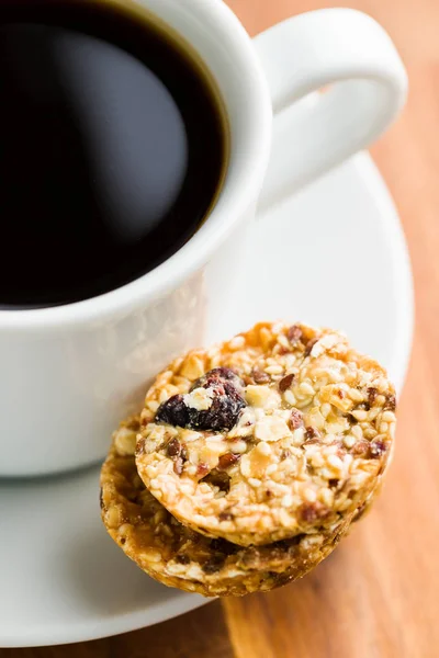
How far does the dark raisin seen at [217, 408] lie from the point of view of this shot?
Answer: 28.3 centimetres
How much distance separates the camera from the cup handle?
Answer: 32.1 centimetres
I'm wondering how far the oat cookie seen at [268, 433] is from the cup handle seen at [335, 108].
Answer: 8.0 centimetres
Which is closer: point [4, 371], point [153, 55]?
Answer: Point [4, 371]
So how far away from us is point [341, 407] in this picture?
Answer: 28.3 centimetres
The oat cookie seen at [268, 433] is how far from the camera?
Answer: 28.0 centimetres
